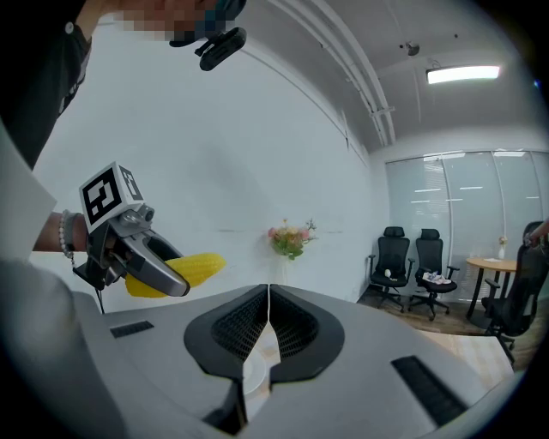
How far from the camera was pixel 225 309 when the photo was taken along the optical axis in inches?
2.54

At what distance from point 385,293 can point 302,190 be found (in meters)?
2.088

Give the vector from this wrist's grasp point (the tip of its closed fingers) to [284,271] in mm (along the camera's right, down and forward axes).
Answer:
(56, 196, 487)

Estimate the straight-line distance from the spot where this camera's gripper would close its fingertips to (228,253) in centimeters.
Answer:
37.9

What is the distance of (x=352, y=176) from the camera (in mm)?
1295

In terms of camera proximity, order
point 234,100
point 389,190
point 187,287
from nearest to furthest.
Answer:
point 187,287, point 234,100, point 389,190

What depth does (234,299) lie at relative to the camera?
7.8cm

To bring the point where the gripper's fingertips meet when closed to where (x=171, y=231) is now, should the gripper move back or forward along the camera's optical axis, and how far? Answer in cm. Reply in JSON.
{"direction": "forward", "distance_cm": 22.3}

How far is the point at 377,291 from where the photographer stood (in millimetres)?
1736

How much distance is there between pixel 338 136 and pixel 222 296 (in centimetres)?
153.3

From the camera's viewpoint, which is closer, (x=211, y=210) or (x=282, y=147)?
(x=211, y=210)

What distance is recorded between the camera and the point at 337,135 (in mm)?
1099

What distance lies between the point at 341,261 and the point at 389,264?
1377 mm

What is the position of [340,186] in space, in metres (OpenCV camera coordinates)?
(0.575, -0.286, 1.041)

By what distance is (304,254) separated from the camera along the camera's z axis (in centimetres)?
71.6

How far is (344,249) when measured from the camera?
3.568ft

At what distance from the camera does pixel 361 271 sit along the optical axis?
5.111 feet

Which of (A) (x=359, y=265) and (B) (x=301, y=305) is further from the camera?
(A) (x=359, y=265)

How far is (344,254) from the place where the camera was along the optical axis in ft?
3.586

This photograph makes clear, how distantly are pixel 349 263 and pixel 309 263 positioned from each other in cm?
75.6

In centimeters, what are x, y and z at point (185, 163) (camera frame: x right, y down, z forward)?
(-28.5, -18.0, 35.1)

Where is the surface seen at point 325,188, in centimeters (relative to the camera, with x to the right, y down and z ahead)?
(36.6, -22.2, 87.4)

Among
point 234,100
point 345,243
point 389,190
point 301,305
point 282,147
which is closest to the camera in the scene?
point 301,305

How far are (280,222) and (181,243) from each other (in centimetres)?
41.2

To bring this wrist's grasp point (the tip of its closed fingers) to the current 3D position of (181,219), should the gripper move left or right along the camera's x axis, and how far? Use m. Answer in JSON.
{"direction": "left", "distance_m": 0.278}

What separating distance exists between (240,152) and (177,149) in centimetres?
23.1

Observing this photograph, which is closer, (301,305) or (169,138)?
(301,305)
